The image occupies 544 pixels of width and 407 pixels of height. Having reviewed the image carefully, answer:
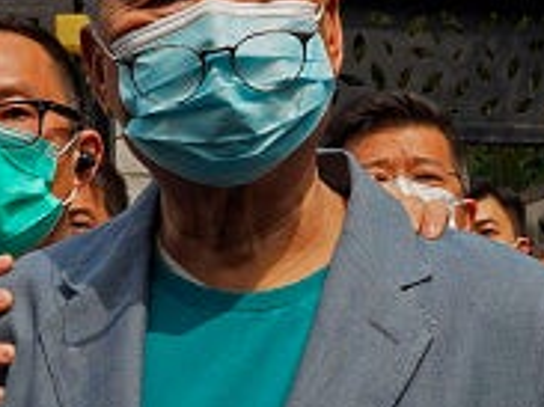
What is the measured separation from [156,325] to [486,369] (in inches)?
13.9

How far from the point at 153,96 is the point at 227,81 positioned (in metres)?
0.09

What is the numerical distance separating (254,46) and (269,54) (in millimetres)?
20

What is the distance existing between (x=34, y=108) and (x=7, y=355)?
1210 mm

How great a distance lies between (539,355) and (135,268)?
17.1 inches

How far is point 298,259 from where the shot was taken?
2100 mm

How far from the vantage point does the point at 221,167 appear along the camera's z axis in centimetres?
208

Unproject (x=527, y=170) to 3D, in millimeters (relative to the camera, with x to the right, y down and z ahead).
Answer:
(1164, -147, 9111)

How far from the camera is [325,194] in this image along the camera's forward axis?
85.9 inches

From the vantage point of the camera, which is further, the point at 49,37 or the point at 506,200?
the point at 506,200

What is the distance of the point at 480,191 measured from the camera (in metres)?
5.27

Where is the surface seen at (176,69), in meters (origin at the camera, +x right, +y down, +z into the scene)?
(-0.10, -0.14, 2.08)

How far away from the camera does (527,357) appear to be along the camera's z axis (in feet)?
6.43

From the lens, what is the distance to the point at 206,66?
2061 millimetres

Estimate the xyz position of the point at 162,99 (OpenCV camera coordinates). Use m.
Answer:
(-0.12, -0.11, 2.08)

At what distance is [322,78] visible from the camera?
2133 millimetres

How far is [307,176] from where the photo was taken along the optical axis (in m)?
2.15

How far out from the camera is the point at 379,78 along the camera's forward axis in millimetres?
6549

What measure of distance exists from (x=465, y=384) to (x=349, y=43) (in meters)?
4.74
